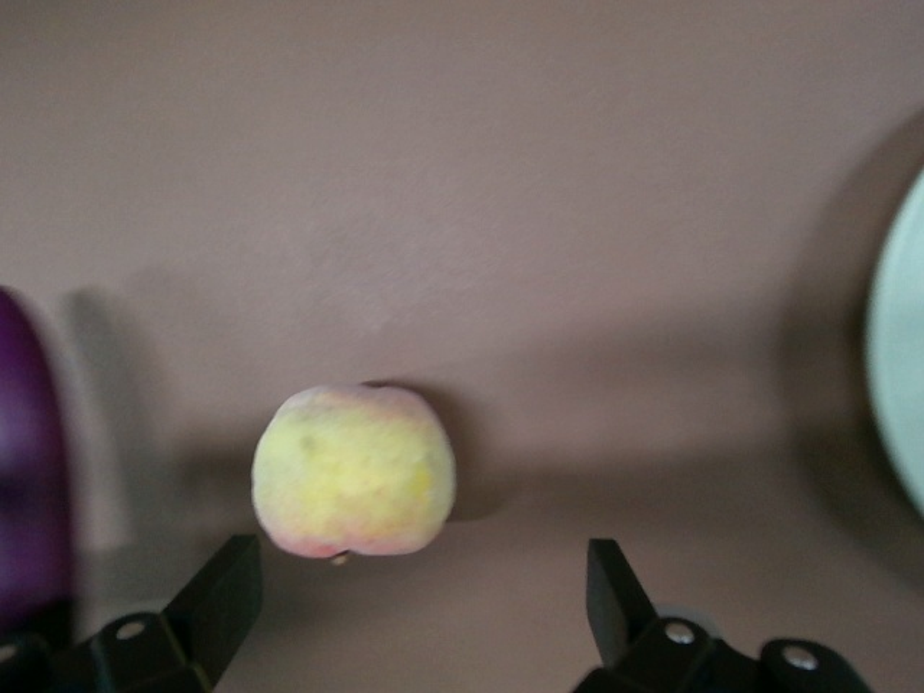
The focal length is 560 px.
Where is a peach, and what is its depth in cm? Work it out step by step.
Pixel: (354, 468)
Opposite edges: (251, 474), (455, 474)
Size in pixels = 455 - 251 = 204 px
Real size ≈ 7.5 cm
Distance = focal length · real size / size in pixels = 560 · 7.5 / 204 = 20.6 cm
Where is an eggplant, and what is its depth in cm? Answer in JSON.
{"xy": [26, 462], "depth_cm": 20.3}
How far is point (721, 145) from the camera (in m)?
0.229
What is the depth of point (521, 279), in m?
0.250
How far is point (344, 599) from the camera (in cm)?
27.5
